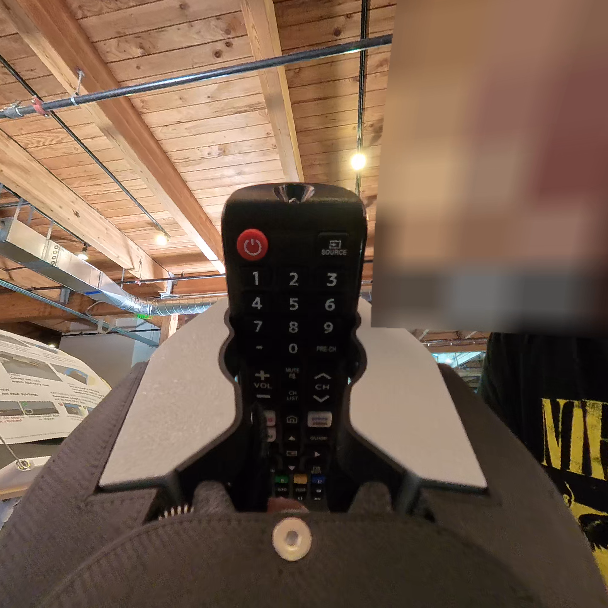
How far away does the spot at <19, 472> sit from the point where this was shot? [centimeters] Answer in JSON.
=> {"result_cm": 27.7}
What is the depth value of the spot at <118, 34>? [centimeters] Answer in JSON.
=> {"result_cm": 215.4}
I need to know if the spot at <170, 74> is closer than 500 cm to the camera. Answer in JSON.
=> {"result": true}
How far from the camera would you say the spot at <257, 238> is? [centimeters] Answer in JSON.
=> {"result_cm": 9.8}
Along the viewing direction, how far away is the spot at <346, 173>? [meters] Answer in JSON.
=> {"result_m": 3.339}
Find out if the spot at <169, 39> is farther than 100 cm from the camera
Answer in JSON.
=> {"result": true}
